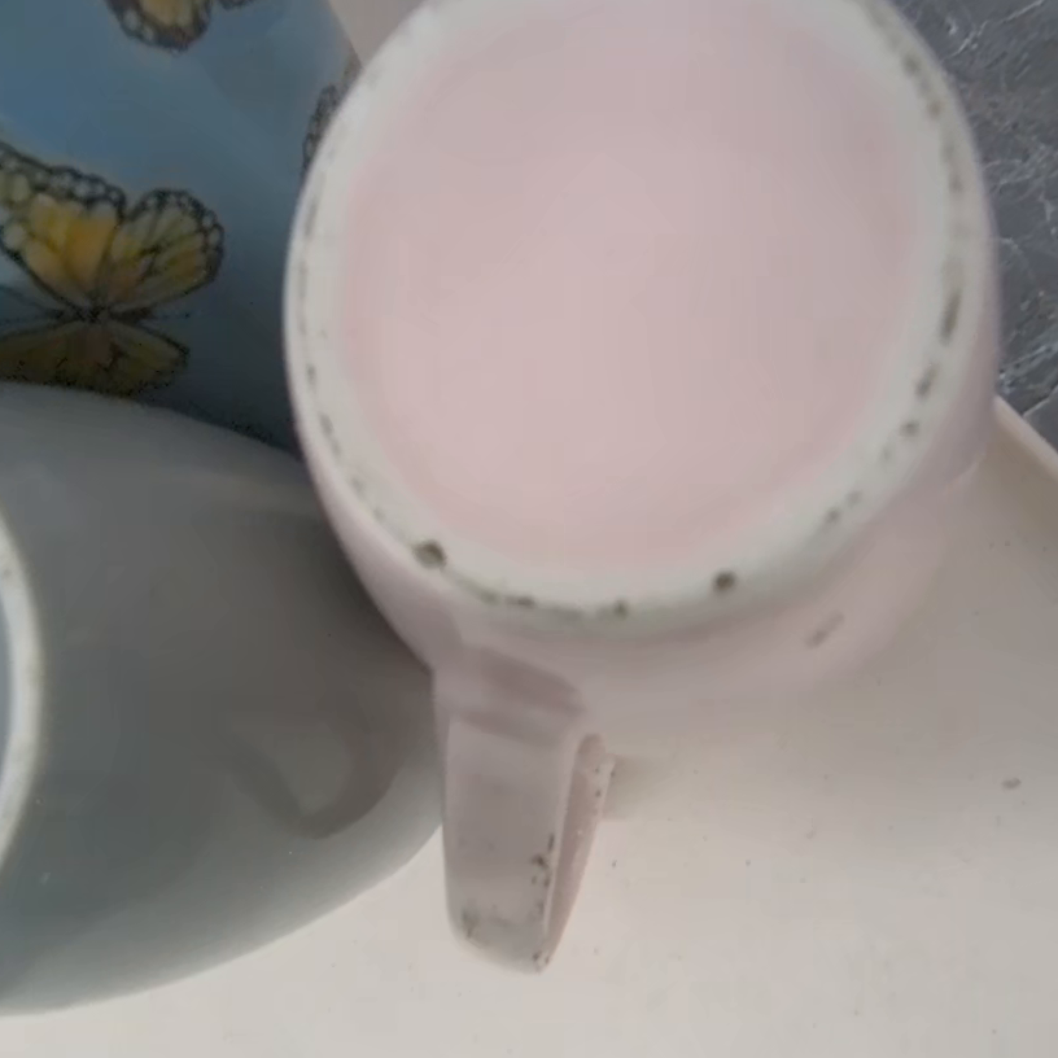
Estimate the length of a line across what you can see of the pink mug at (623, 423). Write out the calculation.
Physical size ≈ 5.1 cm
Edge pixels: (329, 516), (996, 307)
Size in the image = √((996 - 329)² + (516 - 307)²) = 699 px
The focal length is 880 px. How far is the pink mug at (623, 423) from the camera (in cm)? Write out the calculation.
Depth = focal length × physical size / size in the image = 880 × 5.1 / 699 = 6.4 cm
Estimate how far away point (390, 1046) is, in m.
0.173
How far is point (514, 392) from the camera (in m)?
0.068
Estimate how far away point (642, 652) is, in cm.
6.7
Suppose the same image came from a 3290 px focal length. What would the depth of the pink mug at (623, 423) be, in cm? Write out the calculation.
Depth = focal length × physical size / size in the image = 3290 × 5.1 / 699 = 24.0 cm
